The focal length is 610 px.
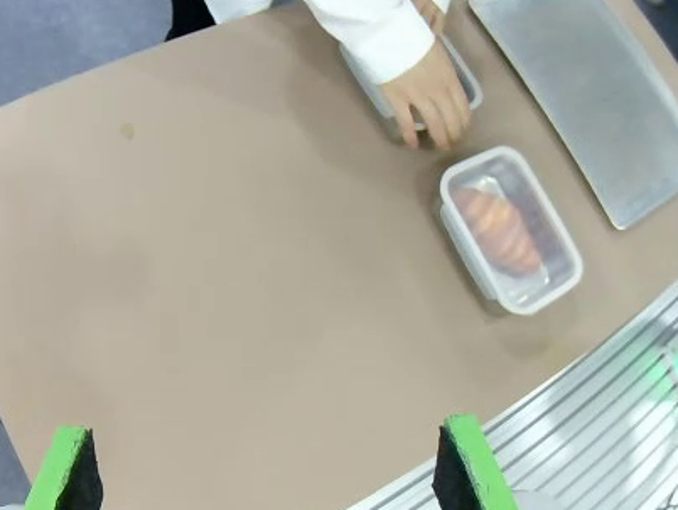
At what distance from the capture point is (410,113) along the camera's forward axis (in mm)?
698

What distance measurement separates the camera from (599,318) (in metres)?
0.774

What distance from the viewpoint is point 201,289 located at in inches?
25.61

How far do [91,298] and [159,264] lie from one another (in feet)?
0.272

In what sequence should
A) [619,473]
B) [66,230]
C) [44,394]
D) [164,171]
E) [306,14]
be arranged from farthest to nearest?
[619,473] > [306,14] > [164,171] > [66,230] > [44,394]

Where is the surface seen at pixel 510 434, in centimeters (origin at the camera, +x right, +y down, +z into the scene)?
(25.2, 25.6, 83.8)

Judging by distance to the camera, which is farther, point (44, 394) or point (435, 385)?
point (435, 385)

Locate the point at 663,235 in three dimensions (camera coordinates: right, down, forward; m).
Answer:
(0.499, -0.031, 0.850)

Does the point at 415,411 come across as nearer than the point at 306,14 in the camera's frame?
Yes

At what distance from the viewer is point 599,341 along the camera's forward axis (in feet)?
2.503

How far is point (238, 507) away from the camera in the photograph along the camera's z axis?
1.945 feet

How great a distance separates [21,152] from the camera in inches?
25.30

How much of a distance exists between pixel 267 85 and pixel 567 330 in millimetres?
493

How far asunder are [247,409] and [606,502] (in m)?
0.612

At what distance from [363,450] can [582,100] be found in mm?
618

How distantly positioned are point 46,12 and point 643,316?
5.912ft

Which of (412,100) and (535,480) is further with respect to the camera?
(535,480)

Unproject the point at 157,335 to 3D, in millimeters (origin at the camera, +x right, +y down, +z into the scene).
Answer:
(-191, 85, 624)

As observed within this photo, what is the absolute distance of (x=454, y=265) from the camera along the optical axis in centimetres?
73.7

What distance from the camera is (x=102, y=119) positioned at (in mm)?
674

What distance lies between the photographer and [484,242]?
29.15 inches

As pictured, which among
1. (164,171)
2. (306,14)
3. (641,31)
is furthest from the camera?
(641,31)

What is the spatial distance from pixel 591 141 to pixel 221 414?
652mm
